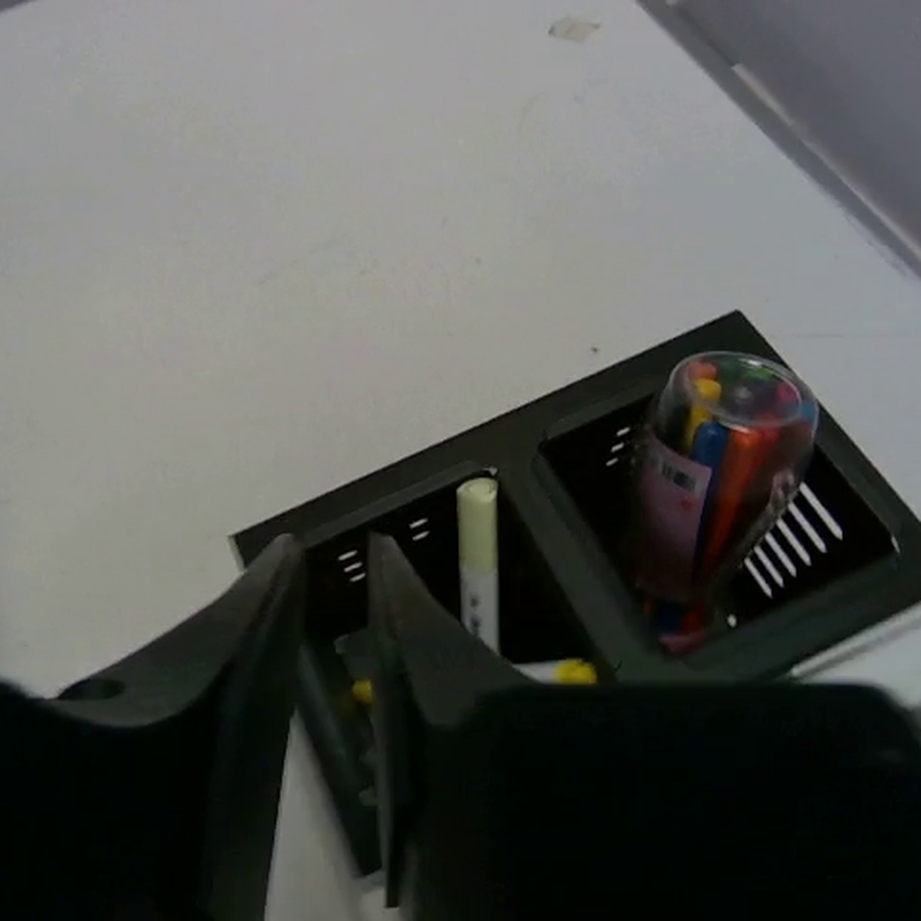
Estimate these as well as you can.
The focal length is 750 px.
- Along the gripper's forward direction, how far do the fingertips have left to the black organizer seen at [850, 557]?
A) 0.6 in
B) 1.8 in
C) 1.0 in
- B) 1.8 in
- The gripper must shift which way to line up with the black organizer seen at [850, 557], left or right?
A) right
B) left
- A) right
